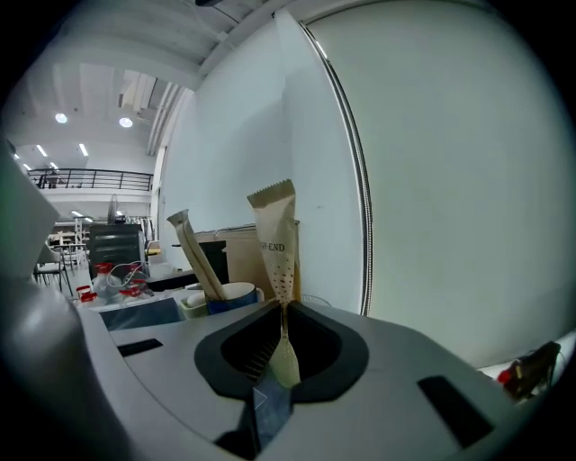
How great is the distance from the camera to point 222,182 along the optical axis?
440 millimetres

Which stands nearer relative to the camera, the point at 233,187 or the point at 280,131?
the point at 280,131

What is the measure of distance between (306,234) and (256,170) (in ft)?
0.758

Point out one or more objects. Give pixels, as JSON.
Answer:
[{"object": "blue-and-white cup", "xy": [229, 294]}, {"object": "paper-wrapped toothbrush", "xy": [276, 243]}]

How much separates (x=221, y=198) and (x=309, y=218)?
0.354m

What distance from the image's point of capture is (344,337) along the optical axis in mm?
57

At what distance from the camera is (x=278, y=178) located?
299mm

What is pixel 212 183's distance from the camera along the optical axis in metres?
0.481

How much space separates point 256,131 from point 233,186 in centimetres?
18.4

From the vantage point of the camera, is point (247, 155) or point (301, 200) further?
point (247, 155)

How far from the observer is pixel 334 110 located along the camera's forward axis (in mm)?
195

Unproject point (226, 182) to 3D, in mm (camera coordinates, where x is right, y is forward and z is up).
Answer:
(-210, 426, 169)

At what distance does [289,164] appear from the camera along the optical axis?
28.2 centimetres

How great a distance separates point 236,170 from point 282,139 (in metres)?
0.184

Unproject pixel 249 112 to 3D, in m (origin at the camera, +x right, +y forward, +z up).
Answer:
(-0.128, 0.361, 0.397)

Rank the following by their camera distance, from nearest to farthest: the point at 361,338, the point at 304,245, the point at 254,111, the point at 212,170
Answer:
the point at 361,338 < the point at 304,245 < the point at 254,111 < the point at 212,170

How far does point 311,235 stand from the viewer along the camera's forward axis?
0.230 metres

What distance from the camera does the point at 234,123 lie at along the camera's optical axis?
0.406 meters
